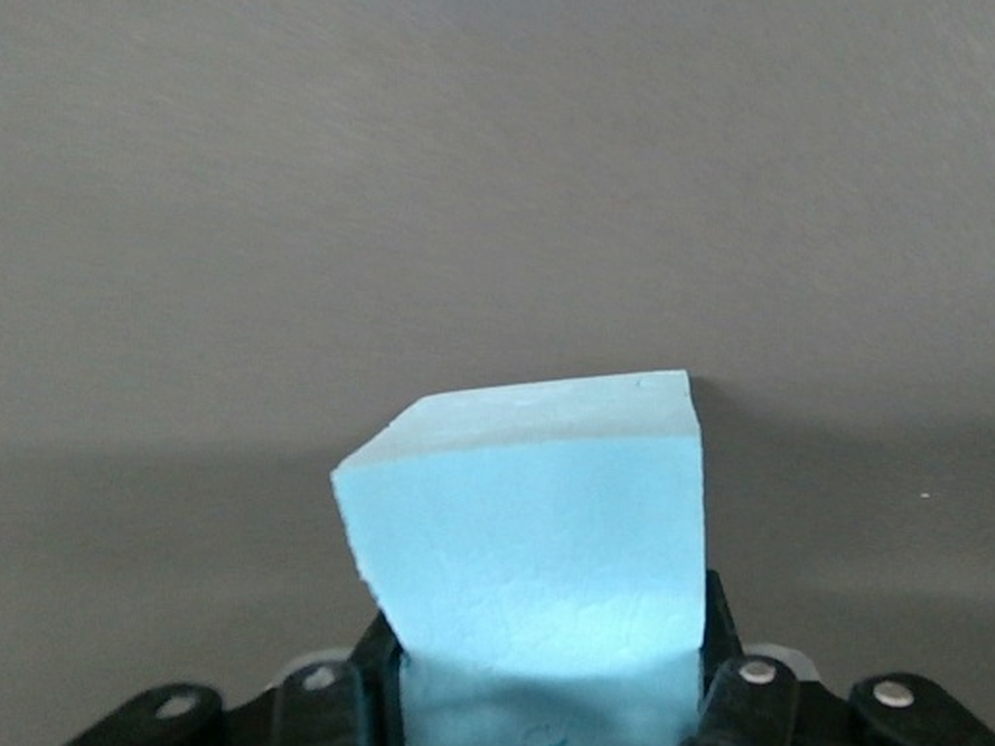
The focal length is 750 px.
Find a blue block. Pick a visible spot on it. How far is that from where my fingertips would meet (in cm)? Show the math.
Where the fingertips would meet: pixel (562, 641), depth ~ 16.4 cm
Blue block: pixel (523, 519), depth ~ 12.0 cm
Ahead = object depth - fingertip depth = 12.0 - 16.4 = -4.4 cm
Right of the fingertips ~ -0.3 cm
Down from the fingertips ~ -3.6 cm
Straight-line distance = sqrt(ahead**2 + right**2 + down**2) = sqrt((-4.4)**2 + (-0.3)**2 + (-3.6)**2) = 5.7 cm
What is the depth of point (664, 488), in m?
0.120
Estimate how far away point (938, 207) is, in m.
0.180
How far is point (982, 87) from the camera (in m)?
0.177
